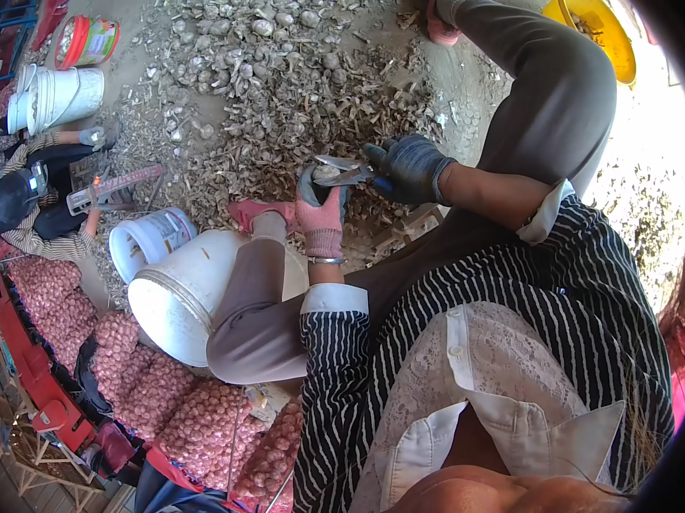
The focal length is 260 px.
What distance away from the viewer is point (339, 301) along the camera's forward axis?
39.0cm

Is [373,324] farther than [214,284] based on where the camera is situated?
No

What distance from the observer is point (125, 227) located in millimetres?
605

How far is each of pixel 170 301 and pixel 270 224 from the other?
0.441 meters

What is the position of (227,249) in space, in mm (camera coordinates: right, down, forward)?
(-330, -20, 709)

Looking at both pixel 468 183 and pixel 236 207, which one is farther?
pixel 236 207

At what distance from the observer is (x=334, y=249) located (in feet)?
1.296

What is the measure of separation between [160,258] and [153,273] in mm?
159

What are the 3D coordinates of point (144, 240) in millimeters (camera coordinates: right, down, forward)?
(-577, -46, 609)

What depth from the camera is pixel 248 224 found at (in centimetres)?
66.7

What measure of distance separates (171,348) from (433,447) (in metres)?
0.749

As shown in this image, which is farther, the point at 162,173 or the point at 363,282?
the point at 162,173

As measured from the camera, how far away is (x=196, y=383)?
127.3 cm

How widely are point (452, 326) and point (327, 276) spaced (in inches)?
8.06

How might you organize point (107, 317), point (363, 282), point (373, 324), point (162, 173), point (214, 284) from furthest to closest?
point (107, 317) > point (162, 173) > point (214, 284) > point (363, 282) > point (373, 324)

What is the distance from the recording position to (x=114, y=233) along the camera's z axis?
24.36 inches

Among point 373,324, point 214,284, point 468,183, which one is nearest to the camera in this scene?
point 468,183

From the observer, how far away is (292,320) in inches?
18.79

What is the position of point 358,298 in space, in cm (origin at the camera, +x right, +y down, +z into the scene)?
(2.6, 6.6, 41.4)

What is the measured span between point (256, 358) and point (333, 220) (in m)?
0.282

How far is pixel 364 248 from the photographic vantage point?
75.6cm

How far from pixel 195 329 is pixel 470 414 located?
0.823m

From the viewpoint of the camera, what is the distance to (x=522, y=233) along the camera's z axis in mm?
277
